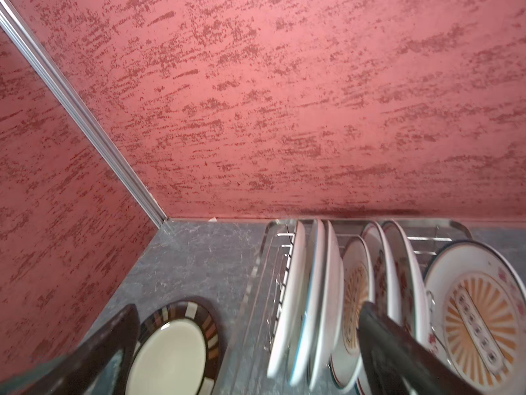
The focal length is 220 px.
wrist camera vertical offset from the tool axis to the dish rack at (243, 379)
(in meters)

0.341 metres down

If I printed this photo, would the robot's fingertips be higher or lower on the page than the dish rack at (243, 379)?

higher

